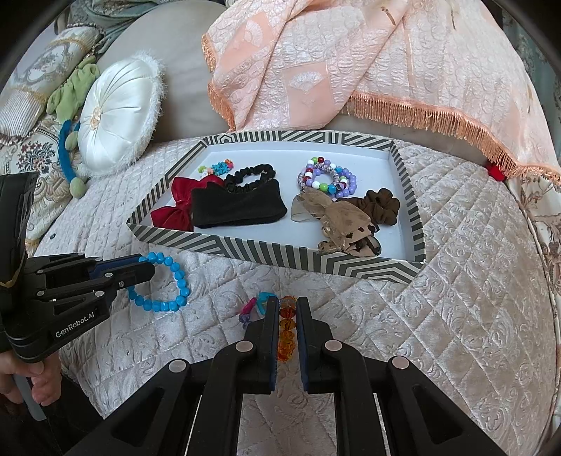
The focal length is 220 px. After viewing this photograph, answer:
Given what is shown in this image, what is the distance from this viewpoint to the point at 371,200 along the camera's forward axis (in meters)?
0.211

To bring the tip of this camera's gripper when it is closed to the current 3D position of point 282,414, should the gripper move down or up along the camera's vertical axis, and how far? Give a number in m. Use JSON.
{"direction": "down", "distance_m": 0.079}

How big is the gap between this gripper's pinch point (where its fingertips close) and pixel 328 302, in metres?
0.060

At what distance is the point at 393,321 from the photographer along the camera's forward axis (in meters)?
0.156

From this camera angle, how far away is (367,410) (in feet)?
0.149

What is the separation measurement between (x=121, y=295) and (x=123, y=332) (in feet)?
0.160

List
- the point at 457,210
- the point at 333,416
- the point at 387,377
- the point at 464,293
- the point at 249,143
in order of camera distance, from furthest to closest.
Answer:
the point at 249,143, the point at 457,210, the point at 464,293, the point at 333,416, the point at 387,377

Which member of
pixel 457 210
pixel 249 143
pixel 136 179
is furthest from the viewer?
pixel 136 179

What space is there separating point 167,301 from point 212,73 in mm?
509

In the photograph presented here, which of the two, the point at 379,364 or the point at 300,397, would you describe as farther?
the point at 300,397

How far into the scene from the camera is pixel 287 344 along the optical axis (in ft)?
0.394

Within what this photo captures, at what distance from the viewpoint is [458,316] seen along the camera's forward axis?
143 mm

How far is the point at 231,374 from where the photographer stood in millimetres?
62

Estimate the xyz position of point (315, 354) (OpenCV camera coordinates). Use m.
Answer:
(0.012, 0.040, 0.075)

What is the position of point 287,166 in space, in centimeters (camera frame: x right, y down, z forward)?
(0.8, -12.3, 30.3)

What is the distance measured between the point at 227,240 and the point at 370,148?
260 mm

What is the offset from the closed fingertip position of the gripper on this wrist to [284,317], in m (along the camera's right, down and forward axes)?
(0.000, 0.002, -0.009)

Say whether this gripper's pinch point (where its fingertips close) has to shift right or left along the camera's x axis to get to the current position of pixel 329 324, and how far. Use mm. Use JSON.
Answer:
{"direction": "right", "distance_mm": 36}

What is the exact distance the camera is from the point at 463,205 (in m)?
0.225

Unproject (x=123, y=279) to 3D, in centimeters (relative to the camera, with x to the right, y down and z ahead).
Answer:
(-12.7, 2.4, 13.8)

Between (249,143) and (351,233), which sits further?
(249,143)

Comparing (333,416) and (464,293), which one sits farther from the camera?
(464,293)

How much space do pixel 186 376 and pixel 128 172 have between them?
560 mm

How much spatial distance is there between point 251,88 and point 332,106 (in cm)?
17.5

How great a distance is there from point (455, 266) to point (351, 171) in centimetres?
18.8

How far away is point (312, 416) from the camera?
11.7cm

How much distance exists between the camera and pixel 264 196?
23.0 centimetres
